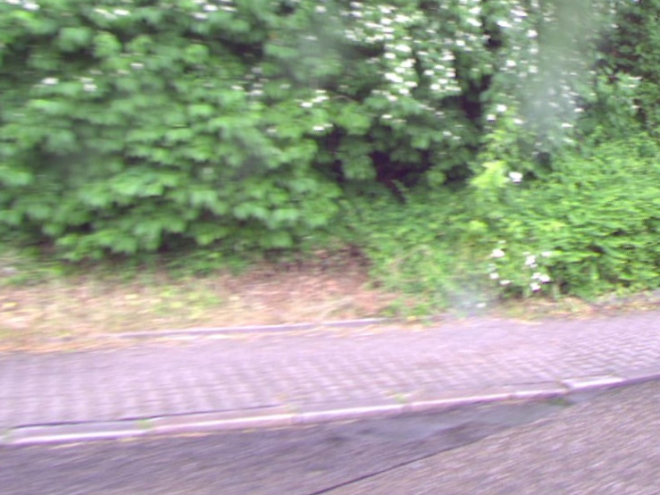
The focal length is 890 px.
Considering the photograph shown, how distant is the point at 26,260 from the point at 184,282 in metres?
1.35

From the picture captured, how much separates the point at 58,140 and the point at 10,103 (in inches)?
32.8

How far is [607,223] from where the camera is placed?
8.41m

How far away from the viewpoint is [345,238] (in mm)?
8525

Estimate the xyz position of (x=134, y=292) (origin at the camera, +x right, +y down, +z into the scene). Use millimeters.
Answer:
(-1642, 357, 7697)

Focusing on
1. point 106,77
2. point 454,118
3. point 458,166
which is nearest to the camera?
point 106,77

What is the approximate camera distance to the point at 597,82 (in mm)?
9344

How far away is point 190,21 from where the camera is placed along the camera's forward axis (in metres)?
7.12

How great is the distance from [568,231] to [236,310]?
3.14m

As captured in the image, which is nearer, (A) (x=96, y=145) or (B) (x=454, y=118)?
(A) (x=96, y=145)

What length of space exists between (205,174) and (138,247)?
89cm

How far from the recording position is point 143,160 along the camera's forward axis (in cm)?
749

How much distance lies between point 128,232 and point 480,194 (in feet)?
10.1

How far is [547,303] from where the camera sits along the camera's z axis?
27.1ft

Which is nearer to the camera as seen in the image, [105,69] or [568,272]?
[105,69]

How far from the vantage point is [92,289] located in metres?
7.69

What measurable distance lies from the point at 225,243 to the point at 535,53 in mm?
3491

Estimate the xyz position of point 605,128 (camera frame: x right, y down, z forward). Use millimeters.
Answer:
(3324, -1370, 10405)

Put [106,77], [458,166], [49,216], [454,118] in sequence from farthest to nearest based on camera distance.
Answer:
[458,166]
[454,118]
[49,216]
[106,77]

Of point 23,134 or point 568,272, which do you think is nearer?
point 23,134

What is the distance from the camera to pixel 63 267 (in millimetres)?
7942

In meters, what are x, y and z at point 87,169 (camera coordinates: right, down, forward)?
(-2.03, -0.64, 7.60)

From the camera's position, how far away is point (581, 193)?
850 centimetres
